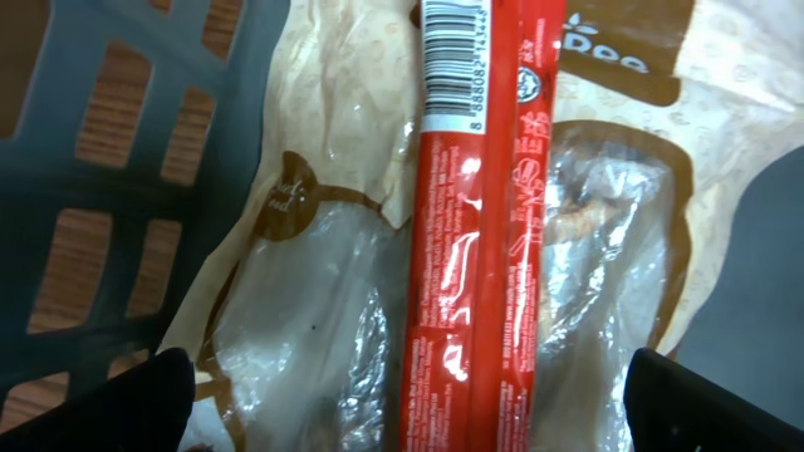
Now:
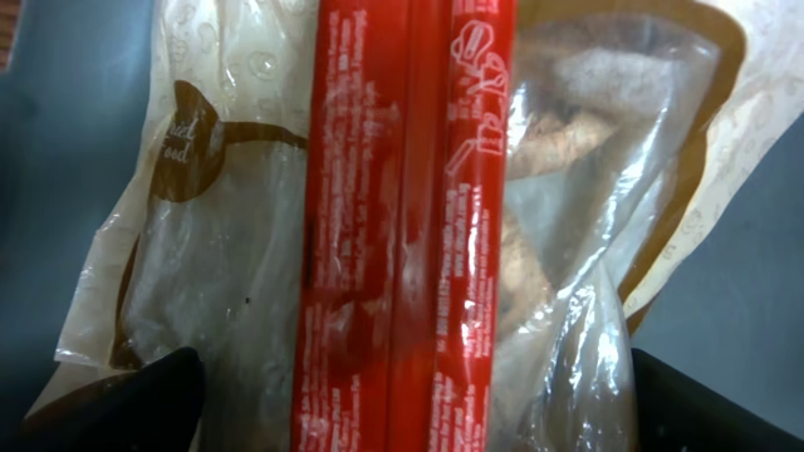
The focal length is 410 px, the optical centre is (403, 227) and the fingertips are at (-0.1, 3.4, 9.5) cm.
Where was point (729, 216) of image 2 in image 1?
[728, 278]
